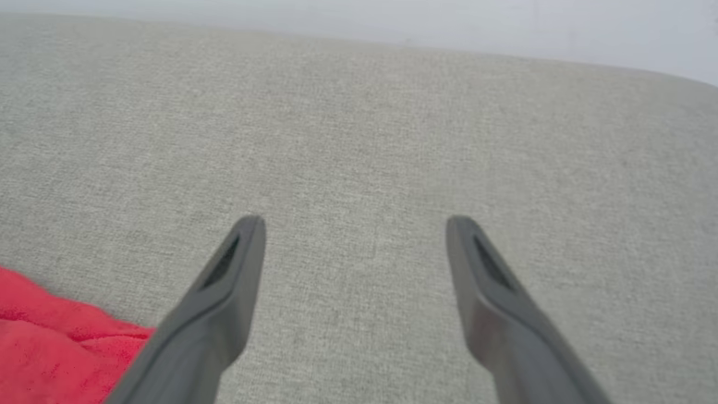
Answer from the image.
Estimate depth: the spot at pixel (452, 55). 16.3 inches
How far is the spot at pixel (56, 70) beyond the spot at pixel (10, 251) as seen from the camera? 4.8 inches
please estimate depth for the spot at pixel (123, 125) 12.5 inches
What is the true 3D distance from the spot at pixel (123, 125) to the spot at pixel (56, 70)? 4.4 inches
